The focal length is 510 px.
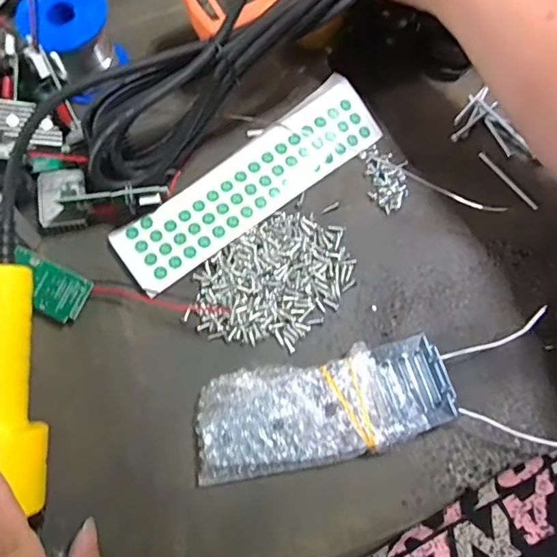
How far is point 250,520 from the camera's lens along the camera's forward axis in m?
0.326

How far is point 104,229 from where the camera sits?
39.1 cm

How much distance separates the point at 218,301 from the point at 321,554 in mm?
178

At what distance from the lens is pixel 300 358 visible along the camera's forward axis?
0.357 metres

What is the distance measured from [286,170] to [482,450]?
0.240 meters

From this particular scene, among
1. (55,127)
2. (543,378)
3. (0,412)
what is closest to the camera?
(0,412)

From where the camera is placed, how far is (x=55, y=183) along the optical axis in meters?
0.380

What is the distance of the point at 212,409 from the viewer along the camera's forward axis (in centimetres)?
33.4

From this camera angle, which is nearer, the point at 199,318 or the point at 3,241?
the point at 3,241

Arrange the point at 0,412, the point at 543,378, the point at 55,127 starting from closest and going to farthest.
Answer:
the point at 0,412 < the point at 543,378 < the point at 55,127

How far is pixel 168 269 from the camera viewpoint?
36.6 centimetres

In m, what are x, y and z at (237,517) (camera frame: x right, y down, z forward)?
(-0.027, 0.154, 0.327)

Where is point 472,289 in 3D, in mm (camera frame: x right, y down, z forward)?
(140, 8, 368)

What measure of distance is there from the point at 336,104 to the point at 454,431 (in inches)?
10.12

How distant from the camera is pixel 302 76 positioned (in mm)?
425

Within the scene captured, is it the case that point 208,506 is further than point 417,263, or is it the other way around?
point 417,263

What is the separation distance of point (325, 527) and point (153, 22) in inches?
16.84

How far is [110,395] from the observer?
352 mm

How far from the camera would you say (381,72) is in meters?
0.405

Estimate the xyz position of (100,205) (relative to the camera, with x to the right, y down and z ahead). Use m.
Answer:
(-0.131, -0.054, 0.373)

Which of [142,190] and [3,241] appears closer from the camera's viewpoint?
[3,241]

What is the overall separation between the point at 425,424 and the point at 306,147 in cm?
21.8

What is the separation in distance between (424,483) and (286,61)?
1.119 ft
